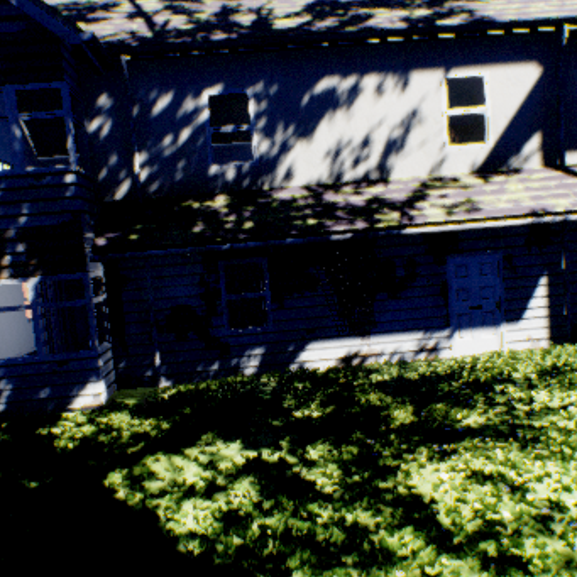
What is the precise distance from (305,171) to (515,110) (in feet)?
15.4

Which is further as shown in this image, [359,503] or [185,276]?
[185,276]

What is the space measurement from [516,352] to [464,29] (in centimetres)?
677

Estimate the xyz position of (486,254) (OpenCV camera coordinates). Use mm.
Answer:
(4292, -721, 11952)

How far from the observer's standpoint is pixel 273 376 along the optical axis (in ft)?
36.8

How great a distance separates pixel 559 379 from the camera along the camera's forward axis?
379 inches

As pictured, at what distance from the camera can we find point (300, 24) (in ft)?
37.7

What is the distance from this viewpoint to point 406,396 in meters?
9.48

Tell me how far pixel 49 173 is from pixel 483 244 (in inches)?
352

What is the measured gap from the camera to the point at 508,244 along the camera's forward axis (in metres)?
12.0

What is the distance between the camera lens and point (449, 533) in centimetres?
552

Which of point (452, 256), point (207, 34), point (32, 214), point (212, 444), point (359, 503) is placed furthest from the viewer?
point (452, 256)

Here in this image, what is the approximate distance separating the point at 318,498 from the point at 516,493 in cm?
228

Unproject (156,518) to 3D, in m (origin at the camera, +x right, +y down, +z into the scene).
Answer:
(-1.53, 2.67, 6.15)

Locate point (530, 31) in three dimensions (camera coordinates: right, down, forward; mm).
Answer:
(5022, -5341, 11595)

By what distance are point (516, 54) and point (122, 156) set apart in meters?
8.57

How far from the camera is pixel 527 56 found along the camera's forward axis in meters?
11.8

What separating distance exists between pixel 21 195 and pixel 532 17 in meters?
10.8

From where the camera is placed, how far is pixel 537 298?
1213 cm

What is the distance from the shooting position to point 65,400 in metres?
10.2

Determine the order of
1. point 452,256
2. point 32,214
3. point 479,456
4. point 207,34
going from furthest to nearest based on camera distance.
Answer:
1. point 452,256
2. point 207,34
3. point 32,214
4. point 479,456

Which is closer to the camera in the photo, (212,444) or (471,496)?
(471,496)
